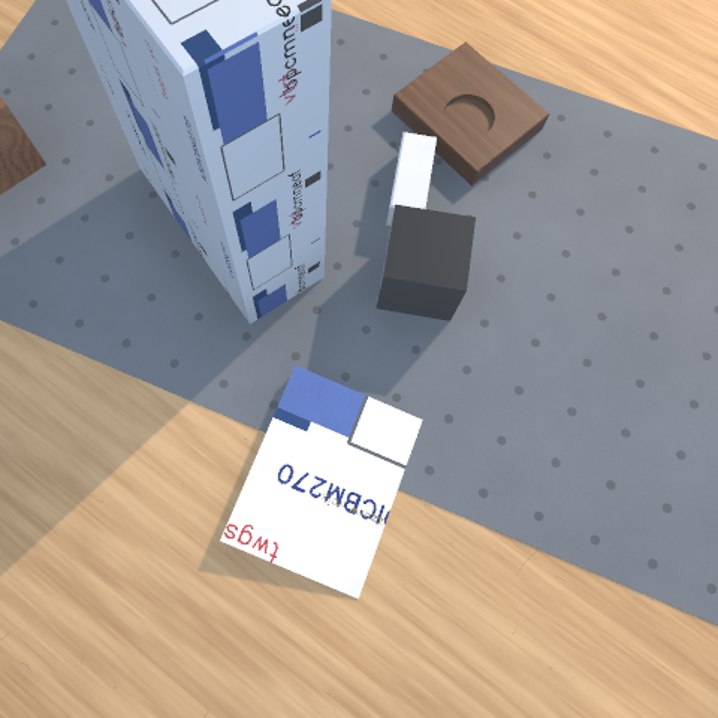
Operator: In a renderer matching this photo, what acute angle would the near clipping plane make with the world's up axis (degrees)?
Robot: 72°
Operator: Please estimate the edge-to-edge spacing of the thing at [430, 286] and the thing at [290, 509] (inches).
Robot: 1.7 inches
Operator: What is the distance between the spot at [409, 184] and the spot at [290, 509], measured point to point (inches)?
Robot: 6.4 inches
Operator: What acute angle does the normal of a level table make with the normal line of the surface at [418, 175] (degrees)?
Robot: 0°
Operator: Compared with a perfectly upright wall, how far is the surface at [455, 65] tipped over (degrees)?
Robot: 90°
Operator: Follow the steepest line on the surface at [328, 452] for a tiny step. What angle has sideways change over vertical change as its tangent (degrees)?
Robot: 81°
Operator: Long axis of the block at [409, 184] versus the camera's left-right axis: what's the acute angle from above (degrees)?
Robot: 80°
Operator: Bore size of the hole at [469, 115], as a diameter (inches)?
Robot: 1.0 inches
